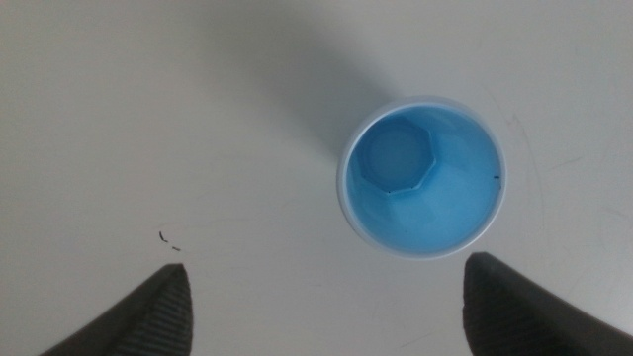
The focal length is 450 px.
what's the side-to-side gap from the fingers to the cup right: 5.7 centimeters
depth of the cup about 26.2 centimeters
